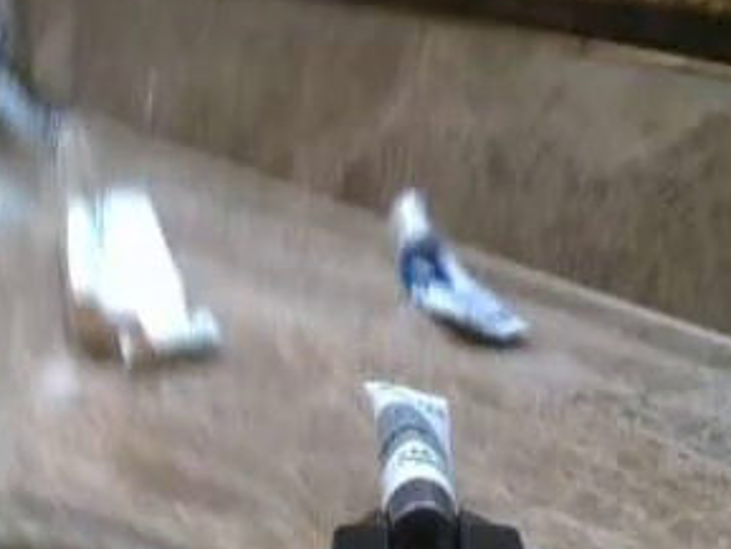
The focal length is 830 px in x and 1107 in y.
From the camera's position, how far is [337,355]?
45.7 centimetres

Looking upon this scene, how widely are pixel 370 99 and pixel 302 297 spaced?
198mm

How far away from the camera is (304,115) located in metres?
0.71

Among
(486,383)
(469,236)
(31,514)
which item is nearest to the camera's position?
(31,514)

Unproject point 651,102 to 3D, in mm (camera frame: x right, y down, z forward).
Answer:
(191, -86, 547)

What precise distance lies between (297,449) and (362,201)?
340mm

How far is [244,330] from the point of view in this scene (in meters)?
0.47

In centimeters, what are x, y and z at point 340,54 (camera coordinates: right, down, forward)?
(-2.1, -13.7, 68.6)

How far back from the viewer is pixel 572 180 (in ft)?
1.92

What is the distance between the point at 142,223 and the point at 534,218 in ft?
0.91

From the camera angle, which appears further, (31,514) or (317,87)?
(317,87)

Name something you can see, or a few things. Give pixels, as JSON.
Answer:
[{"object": "small white tube", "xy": [413, 454]}]

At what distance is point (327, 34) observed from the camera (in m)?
0.69

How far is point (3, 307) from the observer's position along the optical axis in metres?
0.47

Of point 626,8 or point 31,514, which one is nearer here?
point 31,514

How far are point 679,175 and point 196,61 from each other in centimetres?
45.0

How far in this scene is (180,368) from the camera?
42.4 cm

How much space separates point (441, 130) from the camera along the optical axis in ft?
2.10
